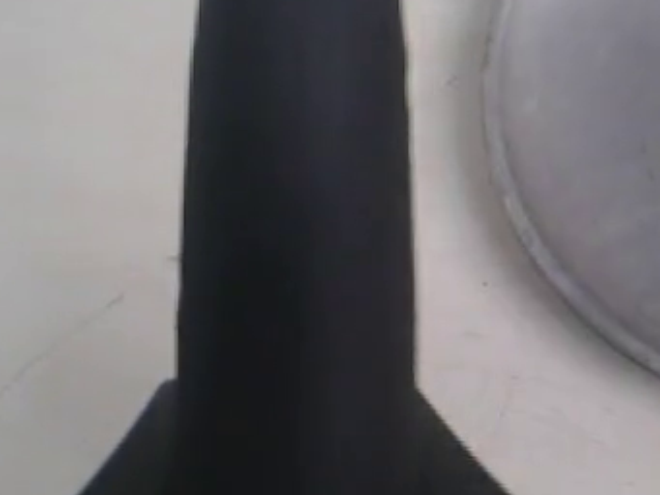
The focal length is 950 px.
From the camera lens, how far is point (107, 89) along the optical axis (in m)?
0.44

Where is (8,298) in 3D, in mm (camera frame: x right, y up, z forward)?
(-149, -24, 439)

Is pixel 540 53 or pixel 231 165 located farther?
pixel 540 53

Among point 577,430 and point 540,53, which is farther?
point 540,53

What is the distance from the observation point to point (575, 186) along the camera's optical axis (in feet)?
0.88

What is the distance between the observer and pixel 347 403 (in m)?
0.08

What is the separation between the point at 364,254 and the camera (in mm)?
79

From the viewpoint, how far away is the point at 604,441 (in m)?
0.23

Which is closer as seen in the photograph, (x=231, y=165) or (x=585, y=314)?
(x=231, y=165)

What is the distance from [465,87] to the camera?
0.30 m

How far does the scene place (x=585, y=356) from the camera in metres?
0.24

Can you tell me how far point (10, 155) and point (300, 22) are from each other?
17.16 inches

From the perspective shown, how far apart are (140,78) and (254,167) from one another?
1.181ft

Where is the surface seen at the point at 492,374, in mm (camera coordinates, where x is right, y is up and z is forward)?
(43, -33, 260)

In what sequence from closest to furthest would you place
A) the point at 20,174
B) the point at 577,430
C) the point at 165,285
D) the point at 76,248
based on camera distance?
the point at 577,430, the point at 165,285, the point at 76,248, the point at 20,174

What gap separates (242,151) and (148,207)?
317 mm

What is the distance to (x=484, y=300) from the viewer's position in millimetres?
268

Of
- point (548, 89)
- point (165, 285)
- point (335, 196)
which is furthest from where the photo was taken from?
point (165, 285)

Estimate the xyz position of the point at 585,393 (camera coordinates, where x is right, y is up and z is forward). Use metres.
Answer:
(0.062, -0.035, 0.241)

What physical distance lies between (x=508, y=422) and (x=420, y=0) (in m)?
0.15

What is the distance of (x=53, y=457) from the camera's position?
37.9 cm

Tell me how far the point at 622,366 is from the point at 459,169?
3.12 inches

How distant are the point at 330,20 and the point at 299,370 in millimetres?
29
